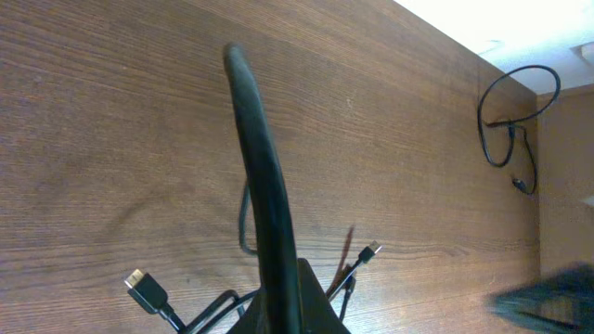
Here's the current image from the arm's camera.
The camera sees the spot at pixel (21, 95) at a depth of 23.0 centimetres.
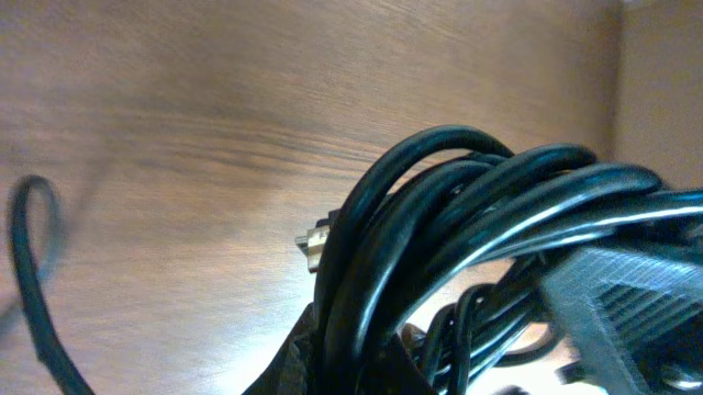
The camera sees the spot at pixel (74, 221) at a depth of 22.0 centimetres.
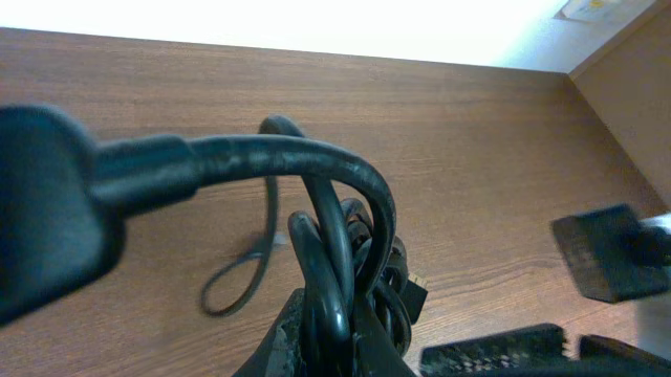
The camera sees the spot at pixel (482, 67) at a depth of 72.0 centimetres.
